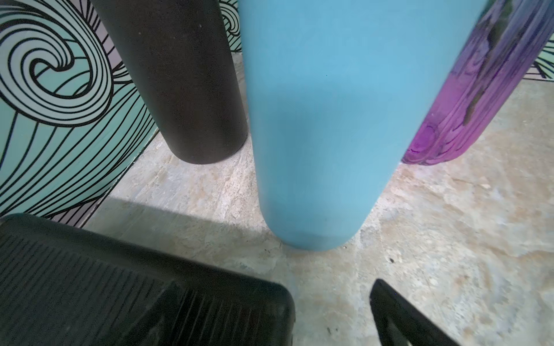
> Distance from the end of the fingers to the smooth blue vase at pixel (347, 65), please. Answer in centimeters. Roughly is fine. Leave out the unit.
9
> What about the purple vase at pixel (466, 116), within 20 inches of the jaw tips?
yes
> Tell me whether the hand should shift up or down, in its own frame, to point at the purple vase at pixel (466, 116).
up
